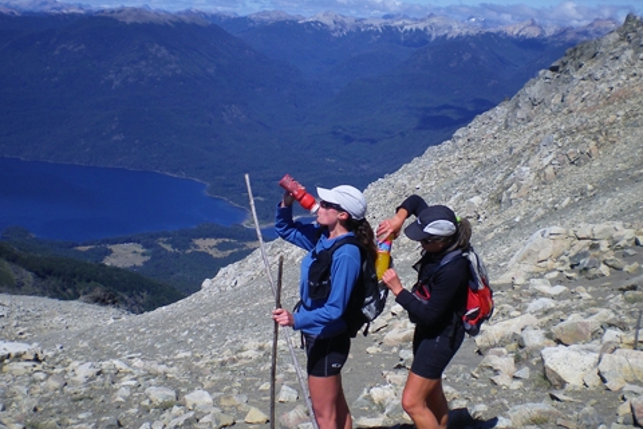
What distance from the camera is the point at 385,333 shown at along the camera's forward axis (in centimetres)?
962

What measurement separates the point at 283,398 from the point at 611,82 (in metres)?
19.6

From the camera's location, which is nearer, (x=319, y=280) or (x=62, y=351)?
(x=319, y=280)

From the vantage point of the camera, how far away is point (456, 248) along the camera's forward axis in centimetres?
463

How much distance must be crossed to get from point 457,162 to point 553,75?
281 inches

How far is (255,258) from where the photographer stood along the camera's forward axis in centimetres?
2269

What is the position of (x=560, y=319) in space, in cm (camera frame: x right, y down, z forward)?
(305, 135, 816)

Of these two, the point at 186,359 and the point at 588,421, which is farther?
the point at 186,359

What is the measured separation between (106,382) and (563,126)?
17.0m

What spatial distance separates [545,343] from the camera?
742 cm

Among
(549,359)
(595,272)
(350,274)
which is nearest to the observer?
(350,274)

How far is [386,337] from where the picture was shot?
9.18 metres

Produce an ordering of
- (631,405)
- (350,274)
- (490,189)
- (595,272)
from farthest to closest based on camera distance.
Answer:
(490,189), (595,272), (631,405), (350,274)

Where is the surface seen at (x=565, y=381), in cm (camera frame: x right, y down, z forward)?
(246, 168, 644)

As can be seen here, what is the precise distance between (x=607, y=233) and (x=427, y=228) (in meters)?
7.34

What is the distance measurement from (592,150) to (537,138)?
11.3ft

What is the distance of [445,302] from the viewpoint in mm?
4535

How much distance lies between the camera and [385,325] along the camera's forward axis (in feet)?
32.4

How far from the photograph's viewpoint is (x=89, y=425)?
678 centimetres

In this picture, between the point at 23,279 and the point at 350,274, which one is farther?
the point at 23,279

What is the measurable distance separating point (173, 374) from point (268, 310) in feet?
17.6

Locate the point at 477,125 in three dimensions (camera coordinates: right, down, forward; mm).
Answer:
(6896, -3941, 28184)

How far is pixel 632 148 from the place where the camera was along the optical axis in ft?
56.6
